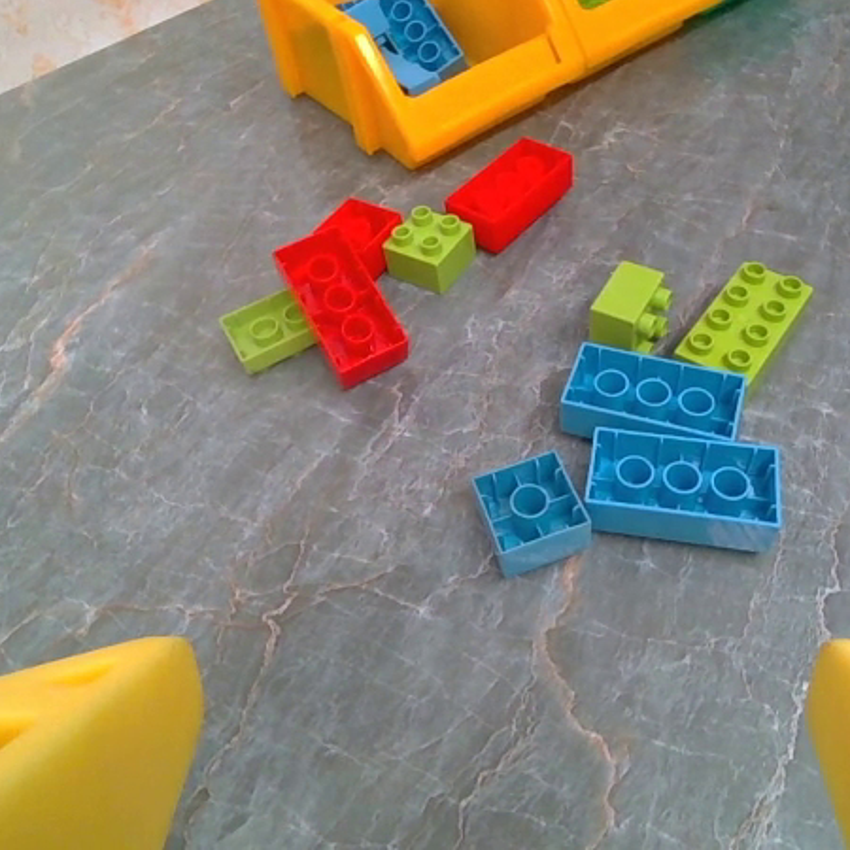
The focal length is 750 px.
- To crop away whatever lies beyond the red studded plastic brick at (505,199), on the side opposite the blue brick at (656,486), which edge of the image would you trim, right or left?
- Left
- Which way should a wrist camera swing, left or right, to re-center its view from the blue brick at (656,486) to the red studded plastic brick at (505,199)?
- Left
